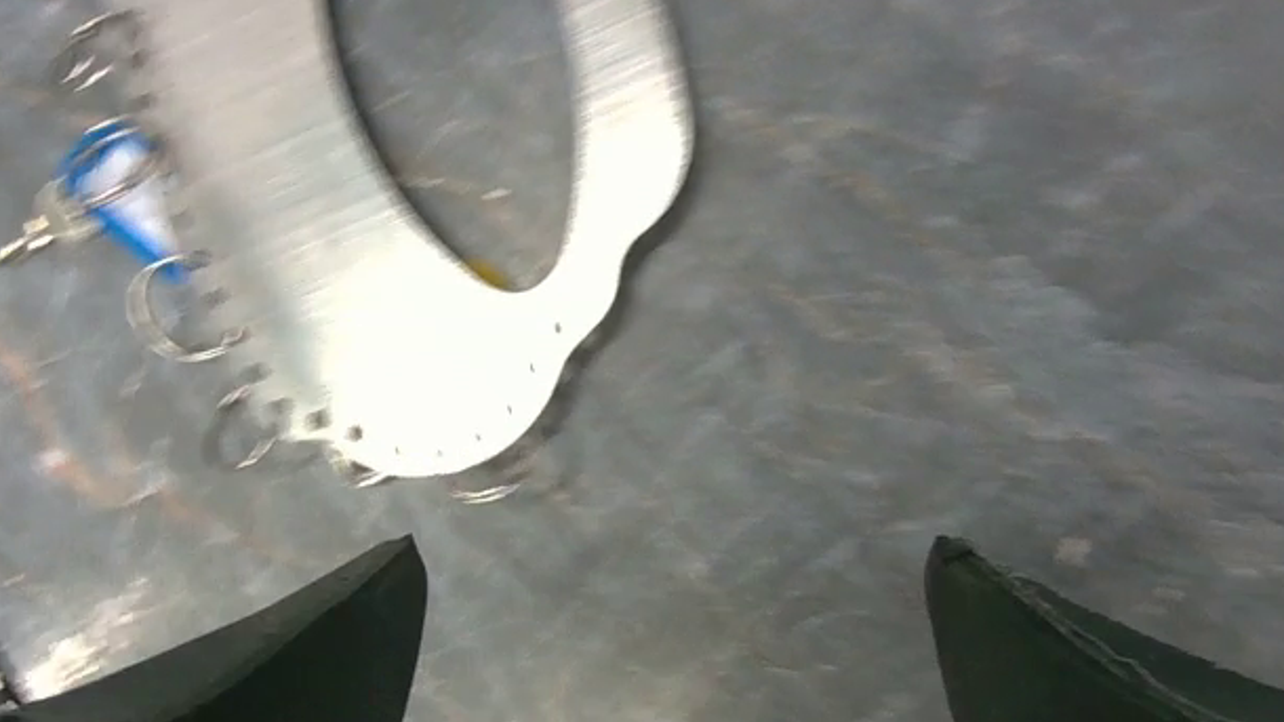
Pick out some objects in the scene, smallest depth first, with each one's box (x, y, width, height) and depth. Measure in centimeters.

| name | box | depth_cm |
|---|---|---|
| metal key ring | [51, 11, 77, 82] | 20.9 |
| blue key tag | [61, 122, 126, 160] | 20.9 |
| metal key ring | [126, 253, 120, 111] | 21.1 |

